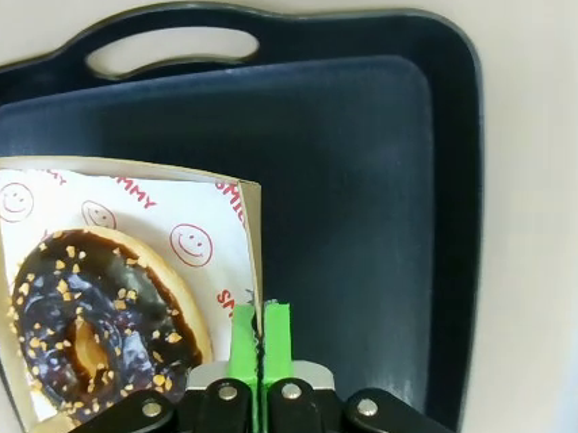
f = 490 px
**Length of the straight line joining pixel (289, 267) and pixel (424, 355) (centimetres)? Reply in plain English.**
The distance is about 9.8 centimetres.

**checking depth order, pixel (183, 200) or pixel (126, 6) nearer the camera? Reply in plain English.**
Pretty sure it's pixel (183, 200).

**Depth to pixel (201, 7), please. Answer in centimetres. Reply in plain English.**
Depth: 19.5 centimetres.

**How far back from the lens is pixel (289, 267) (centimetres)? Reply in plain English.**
Looks like 26.2 centimetres.

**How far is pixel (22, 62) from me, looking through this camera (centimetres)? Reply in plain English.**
It's roughly 21.3 centimetres from the lens.

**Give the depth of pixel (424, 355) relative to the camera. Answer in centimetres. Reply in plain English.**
Maybe 27.6 centimetres.

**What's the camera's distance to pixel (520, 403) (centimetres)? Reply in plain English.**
Somewhere near 29.1 centimetres.

